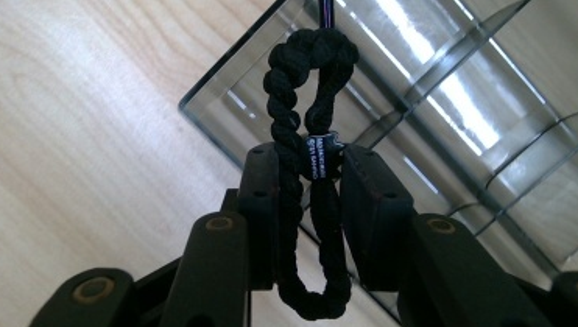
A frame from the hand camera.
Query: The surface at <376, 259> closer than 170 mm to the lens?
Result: Yes.
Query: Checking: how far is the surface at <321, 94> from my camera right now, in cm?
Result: 9.8
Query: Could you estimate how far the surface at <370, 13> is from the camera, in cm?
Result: 15.1
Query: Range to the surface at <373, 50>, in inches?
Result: 6.0
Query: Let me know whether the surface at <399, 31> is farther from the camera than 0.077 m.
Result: Yes.
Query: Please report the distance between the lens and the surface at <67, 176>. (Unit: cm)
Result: 16.4
